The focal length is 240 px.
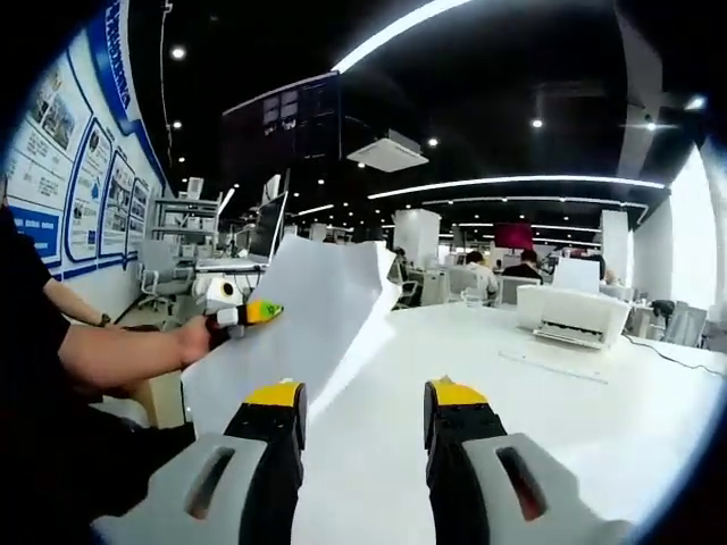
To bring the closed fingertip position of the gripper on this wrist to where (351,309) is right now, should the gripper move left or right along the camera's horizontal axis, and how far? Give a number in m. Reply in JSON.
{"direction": "left", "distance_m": 0.024}

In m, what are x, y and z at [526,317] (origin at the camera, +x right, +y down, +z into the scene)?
(0.541, 0.137, 0.658)

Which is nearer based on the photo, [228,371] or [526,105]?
[228,371]

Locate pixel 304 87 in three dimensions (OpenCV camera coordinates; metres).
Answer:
(-0.210, -0.672, 0.640)

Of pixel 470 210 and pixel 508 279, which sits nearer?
pixel 508 279

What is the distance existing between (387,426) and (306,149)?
0.808m

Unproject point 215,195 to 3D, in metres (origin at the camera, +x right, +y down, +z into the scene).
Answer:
(-3.296, -1.785, 4.360)

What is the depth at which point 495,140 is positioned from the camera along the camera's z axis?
2.634 metres

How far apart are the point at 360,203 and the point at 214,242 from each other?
10.760 feet

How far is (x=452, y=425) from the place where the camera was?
65 millimetres

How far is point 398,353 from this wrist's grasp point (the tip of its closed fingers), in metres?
0.365

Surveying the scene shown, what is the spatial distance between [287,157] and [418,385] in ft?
2.637

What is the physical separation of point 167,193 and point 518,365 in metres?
6.407

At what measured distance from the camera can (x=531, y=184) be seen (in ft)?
11.807

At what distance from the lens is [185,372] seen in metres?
0.254

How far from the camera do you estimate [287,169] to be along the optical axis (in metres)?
0.794

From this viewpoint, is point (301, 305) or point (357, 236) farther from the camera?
point (357, 236)

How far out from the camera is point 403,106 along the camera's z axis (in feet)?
7.820

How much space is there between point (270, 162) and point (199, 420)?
84.9cm

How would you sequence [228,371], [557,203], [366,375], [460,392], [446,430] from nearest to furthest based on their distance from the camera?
[446,430] < [460,392] < [228,371] < [366,375] < [557,203]

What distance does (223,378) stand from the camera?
0.251m

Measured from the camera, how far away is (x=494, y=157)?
3.089 metres

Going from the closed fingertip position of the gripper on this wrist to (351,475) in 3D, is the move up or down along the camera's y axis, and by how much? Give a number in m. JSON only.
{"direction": "down", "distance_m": 0.123}

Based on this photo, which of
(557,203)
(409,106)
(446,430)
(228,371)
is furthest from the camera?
(557,203)

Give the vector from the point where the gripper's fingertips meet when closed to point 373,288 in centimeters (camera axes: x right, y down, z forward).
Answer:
(-0.2, -4.2, 12.4)

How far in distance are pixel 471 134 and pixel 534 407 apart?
349.5 centimetres

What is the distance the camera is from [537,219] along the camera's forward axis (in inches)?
184.57
